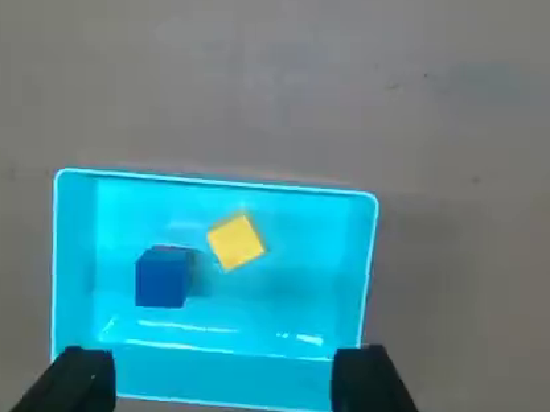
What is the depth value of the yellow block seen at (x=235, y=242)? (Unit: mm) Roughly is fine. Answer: 559 millimeters.
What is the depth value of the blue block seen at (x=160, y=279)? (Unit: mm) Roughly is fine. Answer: 515 millimeters.
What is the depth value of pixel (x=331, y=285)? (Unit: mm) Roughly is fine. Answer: 618 millimeters.
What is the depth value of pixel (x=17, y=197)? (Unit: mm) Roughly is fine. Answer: 598 millimeters.
